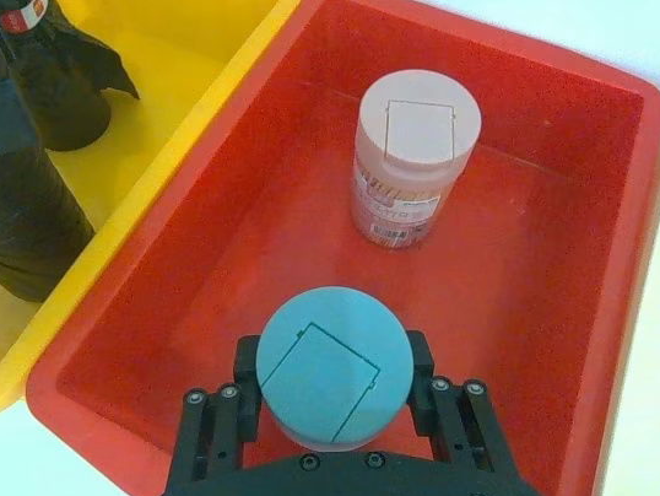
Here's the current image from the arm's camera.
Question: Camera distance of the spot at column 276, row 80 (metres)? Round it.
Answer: 0.23 m.

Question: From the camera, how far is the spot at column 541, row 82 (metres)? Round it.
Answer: 0.24 m.

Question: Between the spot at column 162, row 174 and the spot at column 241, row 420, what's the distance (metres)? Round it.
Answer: 0.11 m.

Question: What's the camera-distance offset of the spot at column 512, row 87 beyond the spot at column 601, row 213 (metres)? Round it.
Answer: 0.04 m.

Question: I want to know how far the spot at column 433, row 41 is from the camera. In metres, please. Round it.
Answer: 0.25 m.

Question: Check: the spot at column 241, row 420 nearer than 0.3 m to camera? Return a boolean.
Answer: True

